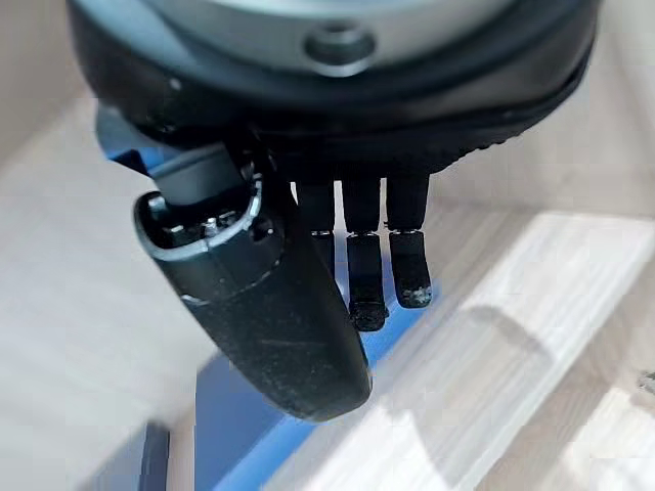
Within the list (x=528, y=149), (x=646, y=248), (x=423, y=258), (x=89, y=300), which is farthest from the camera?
(x=89, y=300)

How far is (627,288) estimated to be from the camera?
20.0cm

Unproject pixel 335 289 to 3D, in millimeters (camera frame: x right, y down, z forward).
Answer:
(2, 7, 65)

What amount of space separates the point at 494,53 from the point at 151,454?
1.625 ft

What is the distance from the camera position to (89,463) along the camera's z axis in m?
0.404

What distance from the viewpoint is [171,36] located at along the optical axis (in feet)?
0.131

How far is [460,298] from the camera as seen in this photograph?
0.277m

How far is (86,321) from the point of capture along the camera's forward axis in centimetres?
36.9

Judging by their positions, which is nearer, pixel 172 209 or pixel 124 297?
pixel 172 209

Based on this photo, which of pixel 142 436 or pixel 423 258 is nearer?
pixel 423 258

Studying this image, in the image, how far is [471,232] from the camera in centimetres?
31.9

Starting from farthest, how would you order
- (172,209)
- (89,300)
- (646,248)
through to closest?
(89,300) > (646,248) > (172,209)

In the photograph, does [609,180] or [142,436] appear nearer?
[609,180]

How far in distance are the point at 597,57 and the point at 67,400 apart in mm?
582

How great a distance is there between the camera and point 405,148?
6.4 cm

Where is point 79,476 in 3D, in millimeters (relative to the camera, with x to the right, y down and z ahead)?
(-323, 288, 402)

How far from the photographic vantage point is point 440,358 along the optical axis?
25.2 cm

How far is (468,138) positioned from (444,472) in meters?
0.218

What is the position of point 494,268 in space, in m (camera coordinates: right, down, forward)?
(0.149, 0.011, 0.274)

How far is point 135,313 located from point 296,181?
0.391m

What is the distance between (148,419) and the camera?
0.417 metres

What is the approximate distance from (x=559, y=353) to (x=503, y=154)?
0.164 meters

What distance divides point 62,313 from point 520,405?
1.513 ft
